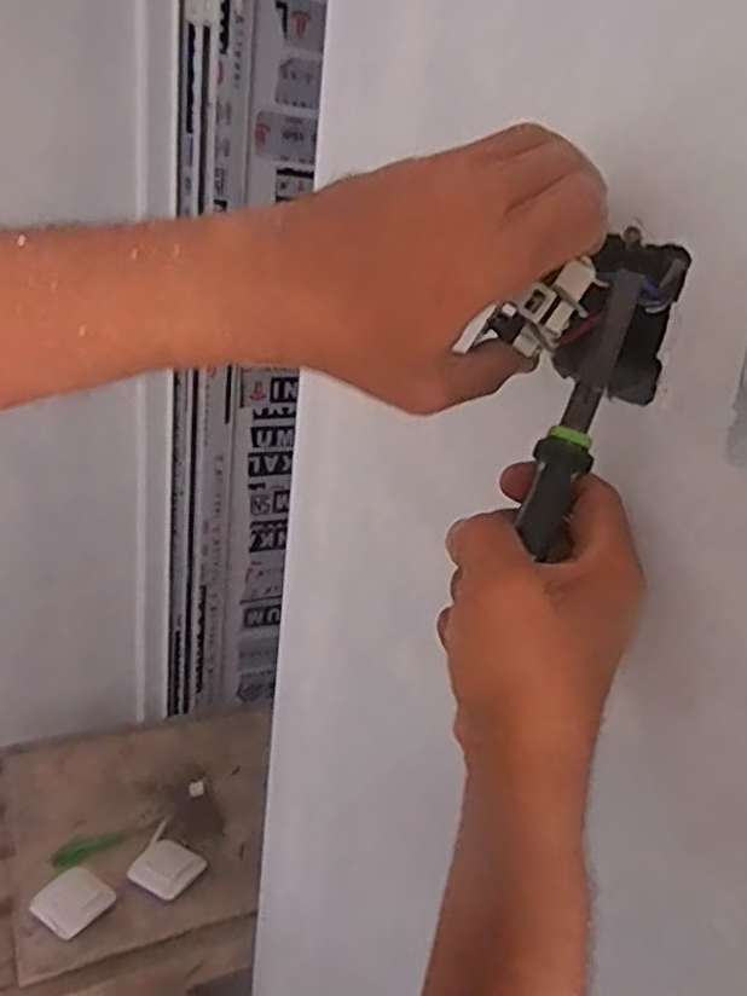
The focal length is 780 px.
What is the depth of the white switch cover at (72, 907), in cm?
100.0
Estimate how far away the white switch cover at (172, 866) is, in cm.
105.9
